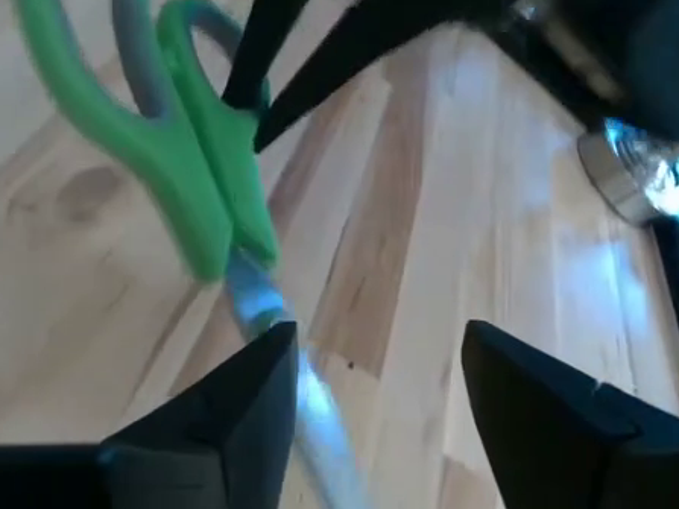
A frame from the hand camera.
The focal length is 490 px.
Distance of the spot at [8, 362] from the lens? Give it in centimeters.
Somewhere near 15.8 cm.
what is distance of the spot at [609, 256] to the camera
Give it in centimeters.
It's roughly 45.7 cm from the lens.
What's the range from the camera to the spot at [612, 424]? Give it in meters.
I'd say 0.063 m.
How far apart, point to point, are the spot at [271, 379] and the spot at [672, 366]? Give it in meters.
Best guess: 0.465 m.
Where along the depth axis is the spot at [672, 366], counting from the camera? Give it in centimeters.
That's 42.4 cm.
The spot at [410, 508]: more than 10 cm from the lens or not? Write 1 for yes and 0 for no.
1
